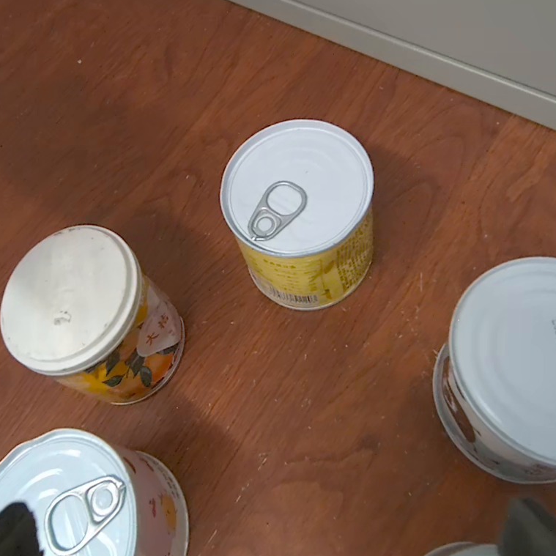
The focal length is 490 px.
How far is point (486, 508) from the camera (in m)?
0.219
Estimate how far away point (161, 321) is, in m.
0.247
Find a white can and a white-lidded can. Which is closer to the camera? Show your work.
White can: pixel (553, 371), depth ~ 18.3 cm
White-lidded can: pixel (299, 175), depth ~ 24.5 cm
Comparison: 18.3 < 24.5
Answer: white can
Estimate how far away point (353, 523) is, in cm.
22.6
